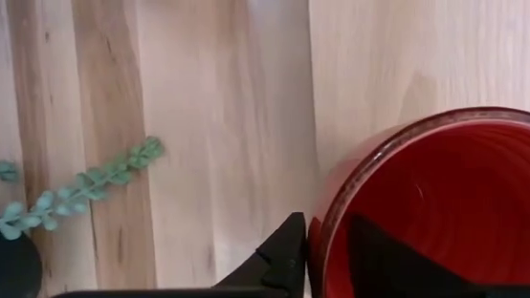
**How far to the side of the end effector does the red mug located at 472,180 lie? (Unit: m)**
0.061 meters right to line up with the red mug located at 472,180.

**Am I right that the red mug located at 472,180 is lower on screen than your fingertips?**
No.

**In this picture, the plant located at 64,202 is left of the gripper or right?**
Confirmed: left.

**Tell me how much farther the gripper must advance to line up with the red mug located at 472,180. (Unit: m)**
It's 0.022 meters.

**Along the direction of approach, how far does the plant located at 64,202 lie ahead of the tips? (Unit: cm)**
Looks like 8.6 centimeters.

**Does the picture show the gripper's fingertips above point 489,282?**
Yes.

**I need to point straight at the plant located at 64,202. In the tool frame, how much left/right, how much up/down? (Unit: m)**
To line the gripper up with the plant located at 64,202 in its own frame, it should move 0.164 meters left and 0.033 meters down.

